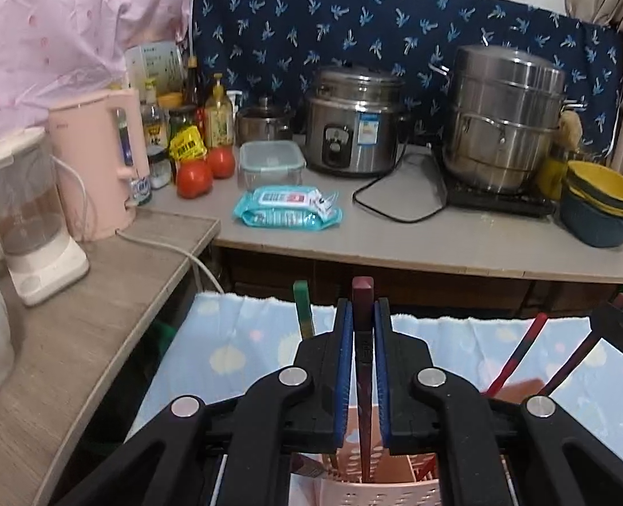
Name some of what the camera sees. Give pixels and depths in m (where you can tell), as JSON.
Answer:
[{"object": "dark red chopstick", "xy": [363, 301]}, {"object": "rice cooker", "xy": [353, 124], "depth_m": 0.769}, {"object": "steel steamer pot", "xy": [505, 124], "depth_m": 0.619}]

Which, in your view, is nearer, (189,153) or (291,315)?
(291,315)

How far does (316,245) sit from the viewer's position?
0.62 meters

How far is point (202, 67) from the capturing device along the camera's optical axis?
1054 mm

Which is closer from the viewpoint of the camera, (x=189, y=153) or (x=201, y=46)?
(x=189, y=153)

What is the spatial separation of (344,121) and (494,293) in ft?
1.73

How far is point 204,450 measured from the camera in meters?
0.07

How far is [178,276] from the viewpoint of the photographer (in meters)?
0.51

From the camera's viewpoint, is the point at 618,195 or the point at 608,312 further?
the point at 618,195

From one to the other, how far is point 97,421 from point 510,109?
0.88 meters

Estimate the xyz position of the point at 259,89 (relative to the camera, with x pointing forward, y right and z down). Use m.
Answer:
(1.081, -0.187, -0.540)

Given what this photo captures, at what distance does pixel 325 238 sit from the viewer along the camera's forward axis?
2.099 feet

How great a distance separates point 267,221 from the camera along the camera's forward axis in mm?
655

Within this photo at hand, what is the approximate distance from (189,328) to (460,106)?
0.69m

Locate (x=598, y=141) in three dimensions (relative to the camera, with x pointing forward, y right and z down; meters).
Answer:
(0.774, 0.874, -0.326)

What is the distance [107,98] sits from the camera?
1.534 ft

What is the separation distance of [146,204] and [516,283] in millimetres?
855

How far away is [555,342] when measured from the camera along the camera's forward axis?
438 millimetres
